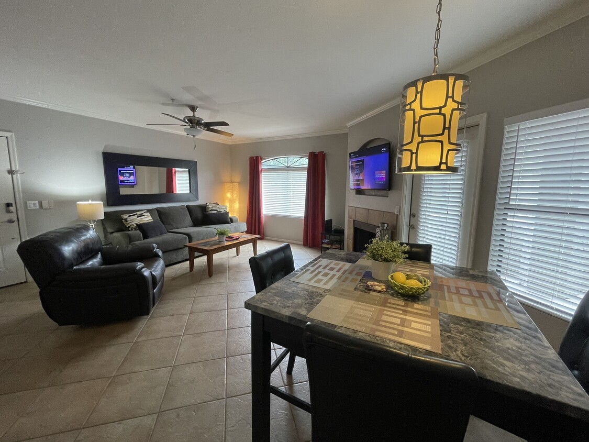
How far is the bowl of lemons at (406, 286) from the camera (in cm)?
122.9
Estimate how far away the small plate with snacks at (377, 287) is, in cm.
131.2
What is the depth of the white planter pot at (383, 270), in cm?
143.1
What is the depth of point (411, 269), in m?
1.676
